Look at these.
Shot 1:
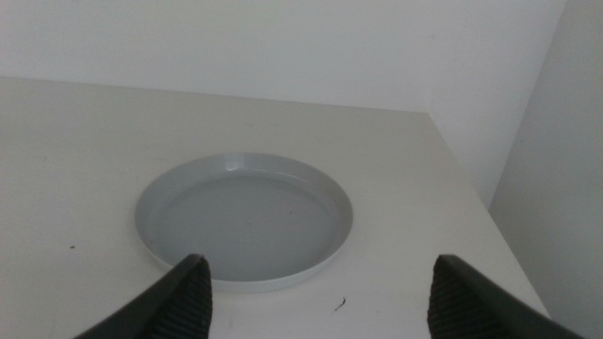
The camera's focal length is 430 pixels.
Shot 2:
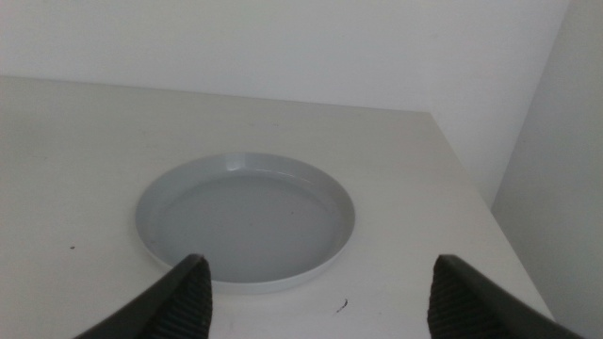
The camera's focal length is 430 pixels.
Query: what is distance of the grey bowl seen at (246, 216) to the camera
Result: 39.5 cm
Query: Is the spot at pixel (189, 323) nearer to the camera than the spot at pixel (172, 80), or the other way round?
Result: the spot at pixel (189, 323)
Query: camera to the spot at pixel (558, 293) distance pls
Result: 55.9 cm
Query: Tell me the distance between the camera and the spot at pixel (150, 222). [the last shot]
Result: 36.8 cm
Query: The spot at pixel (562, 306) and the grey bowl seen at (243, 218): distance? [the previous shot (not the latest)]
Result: 44.0 cm
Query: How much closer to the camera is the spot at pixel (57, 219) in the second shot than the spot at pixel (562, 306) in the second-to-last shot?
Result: 18.2 cm
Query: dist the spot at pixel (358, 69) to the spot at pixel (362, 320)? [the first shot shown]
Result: 40.7 cm
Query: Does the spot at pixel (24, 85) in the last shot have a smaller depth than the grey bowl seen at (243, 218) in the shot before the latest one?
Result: nope
